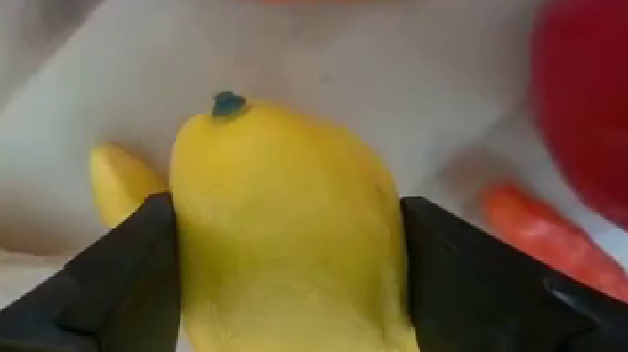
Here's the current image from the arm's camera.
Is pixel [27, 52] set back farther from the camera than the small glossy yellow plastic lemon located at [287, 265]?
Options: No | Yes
Yes
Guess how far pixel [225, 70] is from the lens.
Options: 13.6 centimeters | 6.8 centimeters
13.6 centimeters
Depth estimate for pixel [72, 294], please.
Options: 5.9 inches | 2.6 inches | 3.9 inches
2.6 inches
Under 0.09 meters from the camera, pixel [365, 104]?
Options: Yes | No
No
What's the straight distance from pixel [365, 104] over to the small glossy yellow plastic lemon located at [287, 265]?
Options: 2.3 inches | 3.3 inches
2.3 inches
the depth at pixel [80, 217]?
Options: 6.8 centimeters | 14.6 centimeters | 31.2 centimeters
14.6 centimeters
